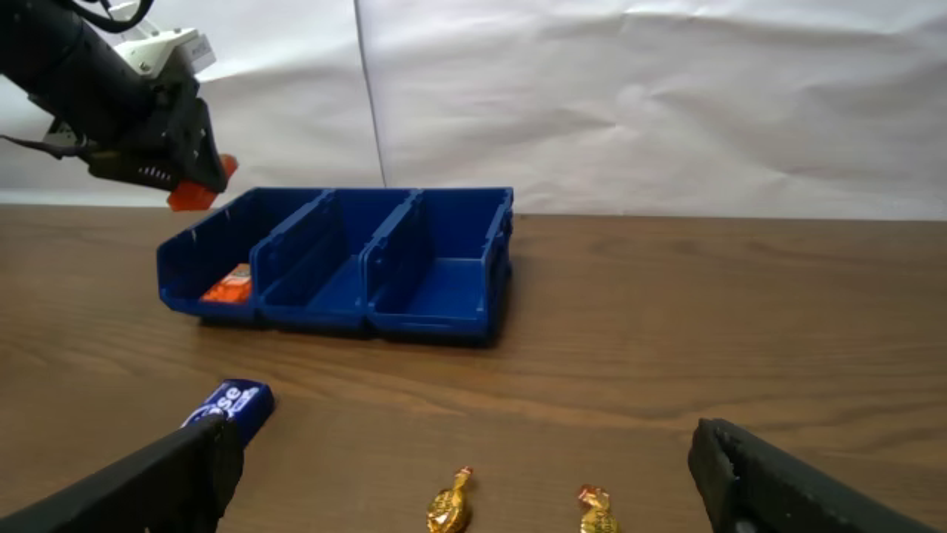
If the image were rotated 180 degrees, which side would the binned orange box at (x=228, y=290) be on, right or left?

Right.

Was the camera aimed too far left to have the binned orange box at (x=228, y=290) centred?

No.

